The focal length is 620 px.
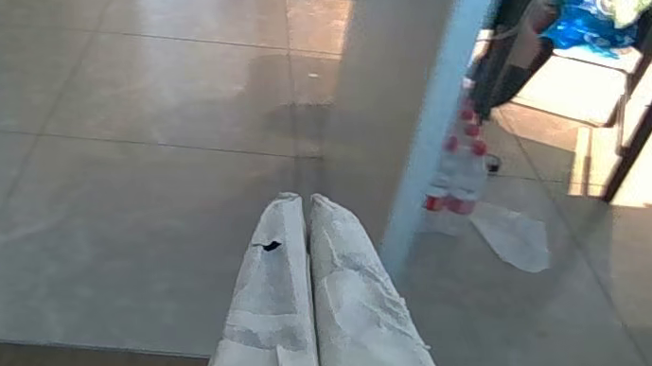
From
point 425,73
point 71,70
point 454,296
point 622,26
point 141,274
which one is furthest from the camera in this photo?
point 622,26

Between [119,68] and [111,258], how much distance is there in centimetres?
78.9

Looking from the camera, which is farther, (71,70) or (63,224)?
(71,70)

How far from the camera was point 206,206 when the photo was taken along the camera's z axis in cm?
127.8

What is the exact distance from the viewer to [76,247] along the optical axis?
111.1 cm

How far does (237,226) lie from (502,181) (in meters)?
0.681

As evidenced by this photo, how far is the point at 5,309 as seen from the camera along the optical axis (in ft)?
3.146

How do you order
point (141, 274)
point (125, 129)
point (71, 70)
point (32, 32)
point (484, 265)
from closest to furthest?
point (141, 274), point (484, 265), point (125, 129), point (71, 70), point (32, 32)

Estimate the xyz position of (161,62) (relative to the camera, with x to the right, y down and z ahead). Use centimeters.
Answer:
(-47.9, -34.6, 177.5)

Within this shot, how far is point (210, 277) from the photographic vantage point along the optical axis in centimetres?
111.4

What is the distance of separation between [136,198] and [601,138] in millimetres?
1292

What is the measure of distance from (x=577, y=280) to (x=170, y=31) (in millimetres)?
1381

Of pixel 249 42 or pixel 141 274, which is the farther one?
pixel 249 42

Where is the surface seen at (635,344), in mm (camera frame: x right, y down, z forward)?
(562, 299, 1176)

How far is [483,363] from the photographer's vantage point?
1.068m

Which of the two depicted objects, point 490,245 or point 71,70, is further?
point 71,70

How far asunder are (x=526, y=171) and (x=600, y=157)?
10.27 inches

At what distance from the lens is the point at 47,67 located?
164.8 centimetres

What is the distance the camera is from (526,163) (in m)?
1.644

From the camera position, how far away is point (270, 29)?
2.081 metres

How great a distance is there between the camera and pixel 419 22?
0.805 meters

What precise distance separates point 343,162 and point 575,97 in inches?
43.15

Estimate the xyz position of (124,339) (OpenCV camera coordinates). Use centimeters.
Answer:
(-33.1, 25.7, 95.8)
